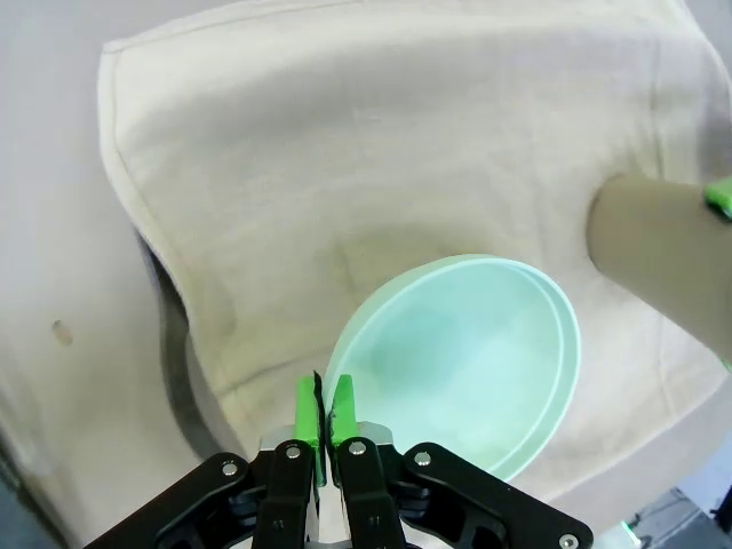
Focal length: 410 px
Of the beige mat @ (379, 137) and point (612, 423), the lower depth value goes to the beige mat @ (379, 137).
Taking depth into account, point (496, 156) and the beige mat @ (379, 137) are 6.4 centimeters apart.
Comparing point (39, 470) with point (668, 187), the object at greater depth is point (39, 470).
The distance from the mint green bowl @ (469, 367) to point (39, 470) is 29.4 centimeters.
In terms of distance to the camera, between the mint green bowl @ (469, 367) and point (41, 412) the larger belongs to point (41, 412).
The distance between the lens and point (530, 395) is 17.4 centimeters.
